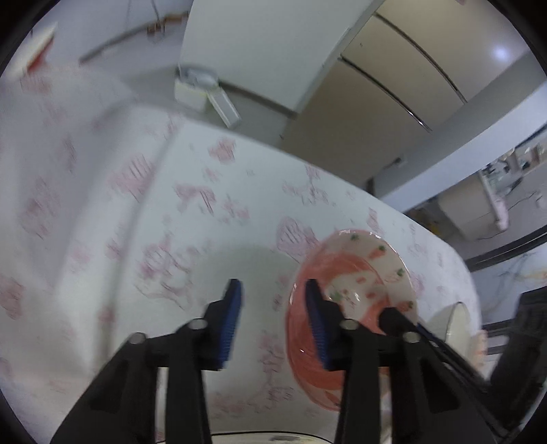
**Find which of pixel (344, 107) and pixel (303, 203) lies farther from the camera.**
Pixel (344, 107).

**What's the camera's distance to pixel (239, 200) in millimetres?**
Approx. 163mm.

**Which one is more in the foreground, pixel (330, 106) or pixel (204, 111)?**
Pixel (330, 106).

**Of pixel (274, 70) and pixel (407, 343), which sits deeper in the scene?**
Pixel (274, 70).

